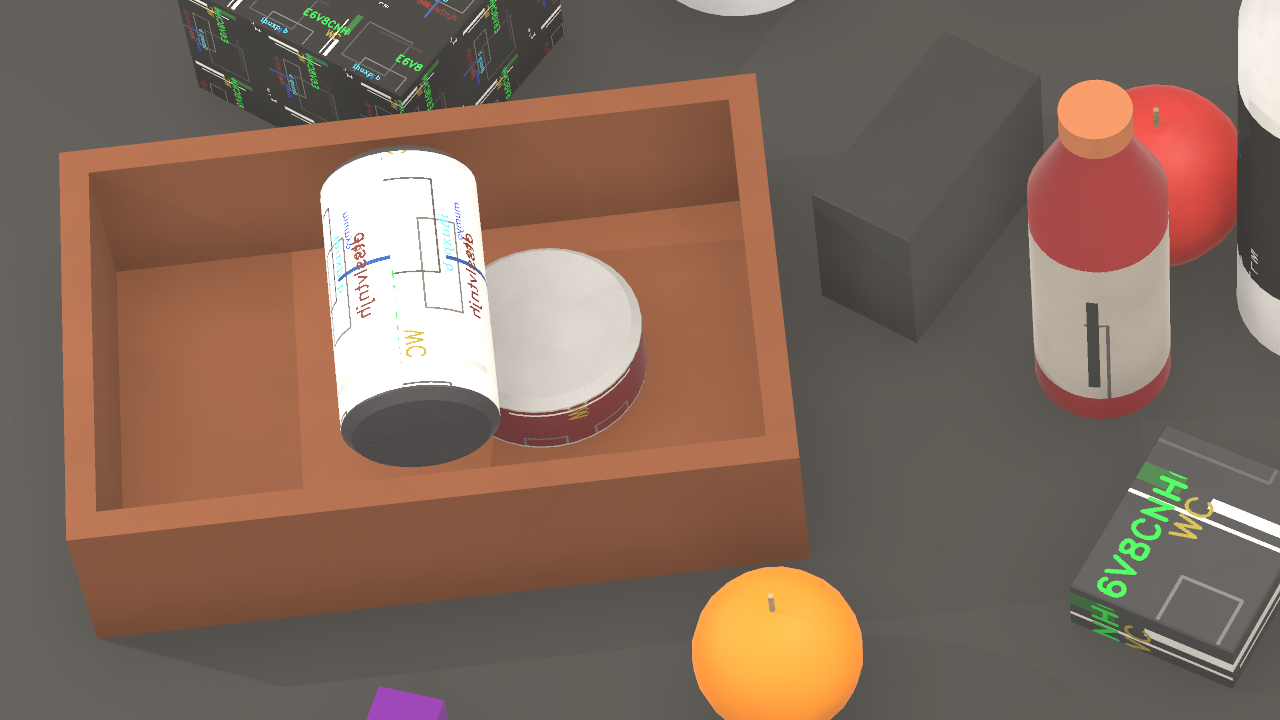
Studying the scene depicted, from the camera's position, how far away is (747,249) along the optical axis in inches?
88.65

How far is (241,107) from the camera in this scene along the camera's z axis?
94.98 inches

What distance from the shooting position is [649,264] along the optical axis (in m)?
2.341

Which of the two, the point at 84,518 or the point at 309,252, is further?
the point at 309,252

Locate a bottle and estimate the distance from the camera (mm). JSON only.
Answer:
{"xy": [1099, 259], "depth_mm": 2185}

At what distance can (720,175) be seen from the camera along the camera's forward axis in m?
2.341

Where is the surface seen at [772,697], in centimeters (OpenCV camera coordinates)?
(5.3, 13.5, 215.8)

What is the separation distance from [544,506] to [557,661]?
0.071 meters

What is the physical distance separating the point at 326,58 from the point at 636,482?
0.858 feet

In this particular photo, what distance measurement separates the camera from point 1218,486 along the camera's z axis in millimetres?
2219

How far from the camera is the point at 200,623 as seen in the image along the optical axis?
2255 millimetres

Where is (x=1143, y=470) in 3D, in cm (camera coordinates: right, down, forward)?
(20.8, 4.6, 222.7)

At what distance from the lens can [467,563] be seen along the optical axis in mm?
2233

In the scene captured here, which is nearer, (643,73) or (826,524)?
(826,524)

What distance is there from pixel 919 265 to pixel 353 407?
0.249 metres

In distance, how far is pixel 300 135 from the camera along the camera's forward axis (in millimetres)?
2307

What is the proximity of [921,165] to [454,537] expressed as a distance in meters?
0.254

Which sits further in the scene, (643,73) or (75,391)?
(643,73)
